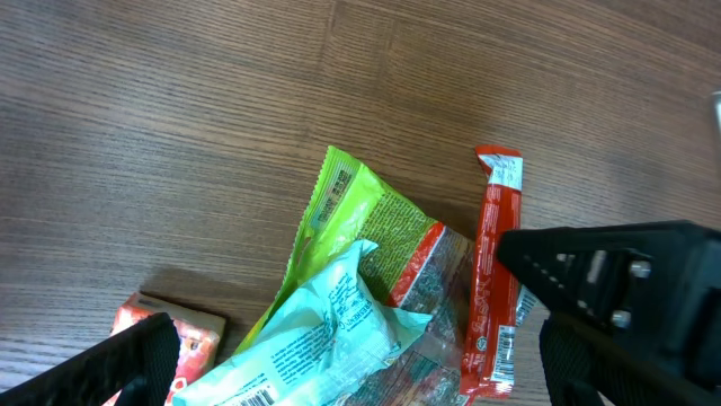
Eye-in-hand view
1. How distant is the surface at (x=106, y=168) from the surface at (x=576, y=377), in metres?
0.225 metres
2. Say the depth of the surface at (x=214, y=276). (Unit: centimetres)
21.3 centimetres
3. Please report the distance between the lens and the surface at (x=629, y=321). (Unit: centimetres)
13.9 centimetres
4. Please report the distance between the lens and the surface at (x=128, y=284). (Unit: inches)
8.0 inches
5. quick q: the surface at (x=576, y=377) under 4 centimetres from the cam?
Nope
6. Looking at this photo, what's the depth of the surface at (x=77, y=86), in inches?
7.4 inches
